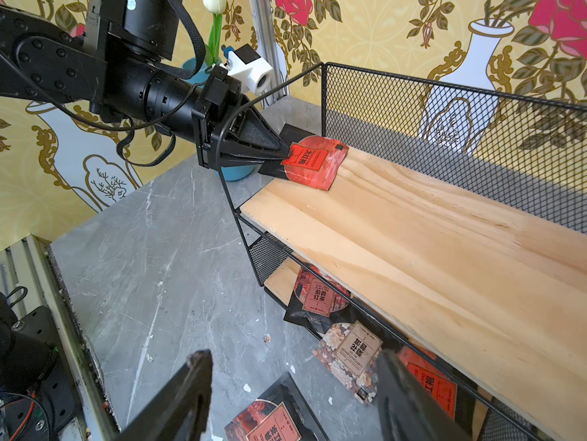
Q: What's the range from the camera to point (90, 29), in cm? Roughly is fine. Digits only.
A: 19
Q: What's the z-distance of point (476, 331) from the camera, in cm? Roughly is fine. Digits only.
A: 17
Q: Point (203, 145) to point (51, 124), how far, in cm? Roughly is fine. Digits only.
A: 46
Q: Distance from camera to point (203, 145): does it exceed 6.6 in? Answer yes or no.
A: yes
